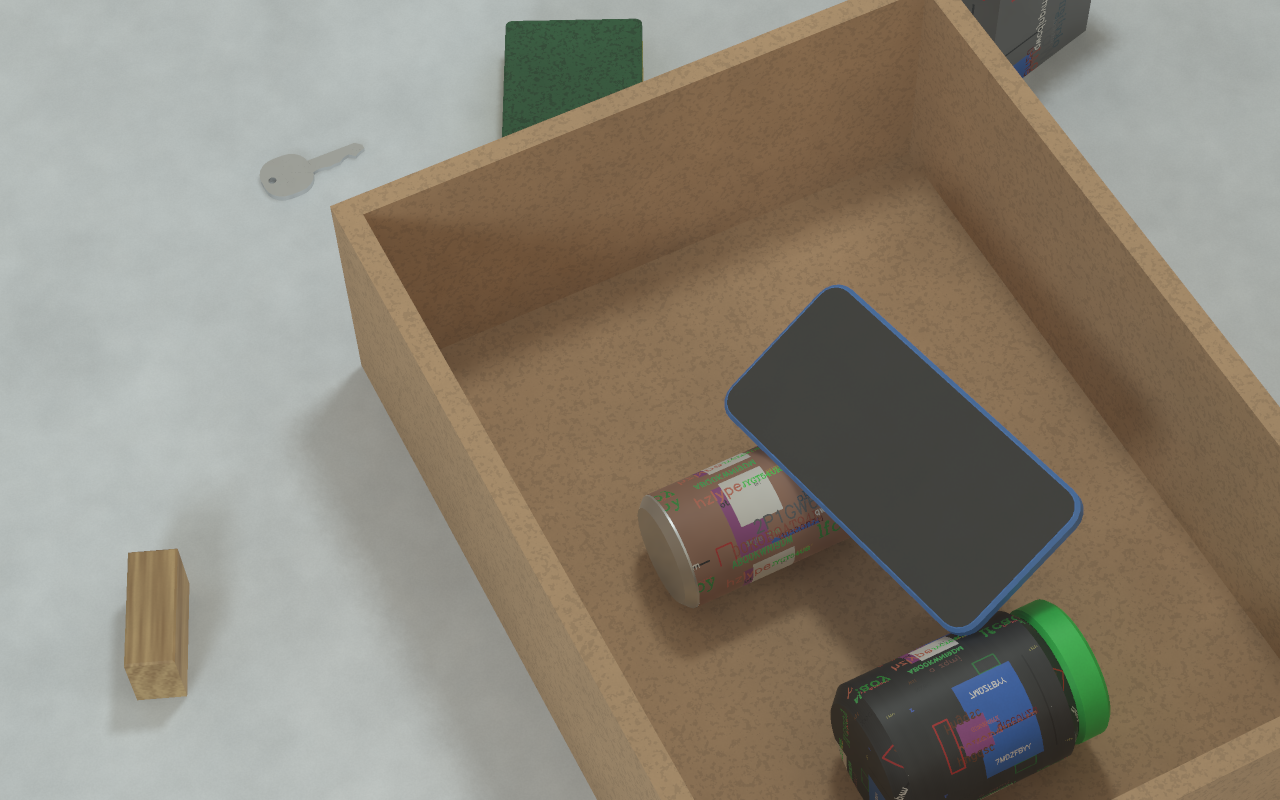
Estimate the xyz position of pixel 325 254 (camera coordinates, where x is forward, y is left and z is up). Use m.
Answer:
(1.238, 0.152, 0.070)

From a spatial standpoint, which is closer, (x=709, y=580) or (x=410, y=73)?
(x=709, y=580)

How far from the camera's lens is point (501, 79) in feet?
4.258

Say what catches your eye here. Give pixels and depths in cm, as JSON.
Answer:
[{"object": "phone", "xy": [903, 460], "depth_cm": 107.2}, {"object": "block", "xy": [157, 624], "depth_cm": 108.9}]

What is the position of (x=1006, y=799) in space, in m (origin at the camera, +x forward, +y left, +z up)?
(1.067, -0.153, -0.166)

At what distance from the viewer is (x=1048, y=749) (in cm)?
103.3

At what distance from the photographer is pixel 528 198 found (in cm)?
114.5

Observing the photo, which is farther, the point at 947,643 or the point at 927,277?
the point at 927,277

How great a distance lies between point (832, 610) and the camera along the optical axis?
111.9cm

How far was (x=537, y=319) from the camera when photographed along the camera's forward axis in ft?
3.970

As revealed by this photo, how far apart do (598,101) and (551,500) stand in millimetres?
180

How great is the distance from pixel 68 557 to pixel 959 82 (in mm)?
456

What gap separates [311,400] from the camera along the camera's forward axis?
1.191 meters

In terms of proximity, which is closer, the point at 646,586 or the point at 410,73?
the point at 646,586

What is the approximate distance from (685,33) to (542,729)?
0.400 meters

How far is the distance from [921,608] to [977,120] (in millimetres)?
226

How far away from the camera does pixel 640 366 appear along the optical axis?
46.99 inches

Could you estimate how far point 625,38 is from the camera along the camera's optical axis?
127.8 centimetres
